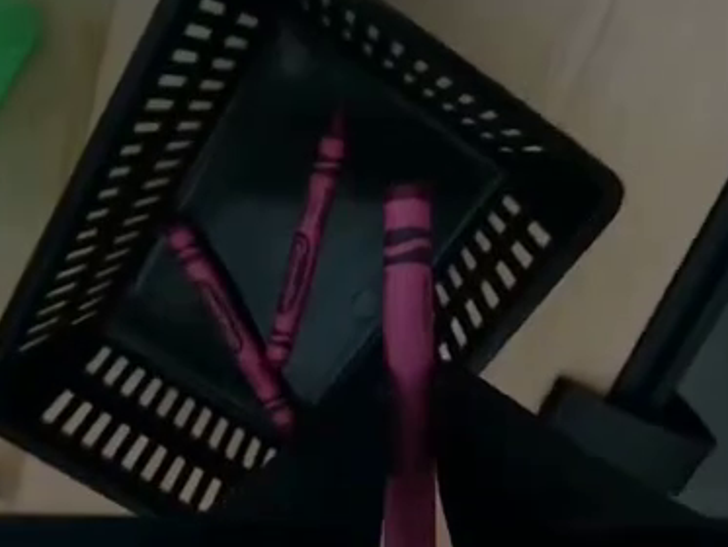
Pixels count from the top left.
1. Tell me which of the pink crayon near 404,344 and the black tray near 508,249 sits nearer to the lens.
pink crayon
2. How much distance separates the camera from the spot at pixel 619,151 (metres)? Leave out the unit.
0.198
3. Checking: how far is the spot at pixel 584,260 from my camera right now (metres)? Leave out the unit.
0.210
